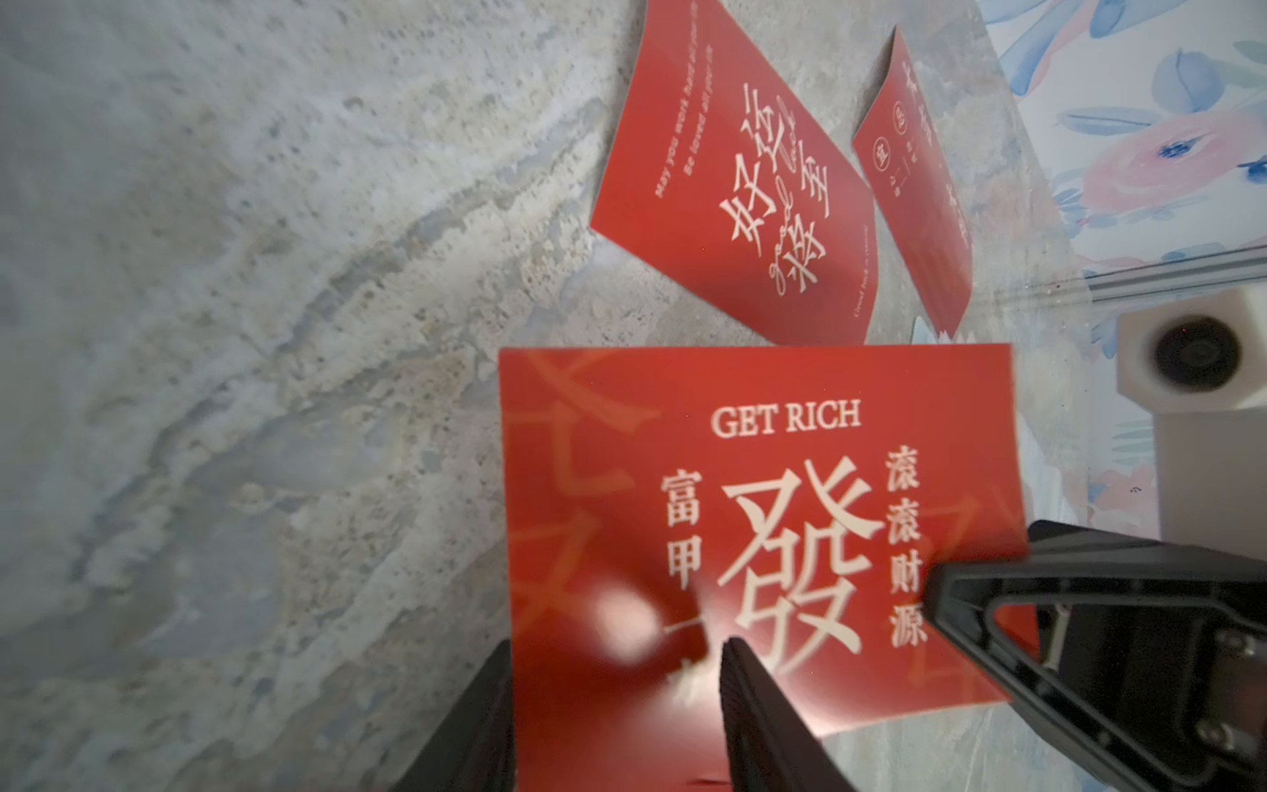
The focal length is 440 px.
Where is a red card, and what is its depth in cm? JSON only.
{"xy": [895, 141], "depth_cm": 21.6}
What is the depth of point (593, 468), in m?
0.088
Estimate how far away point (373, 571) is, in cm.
8.4
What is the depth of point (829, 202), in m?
0.177
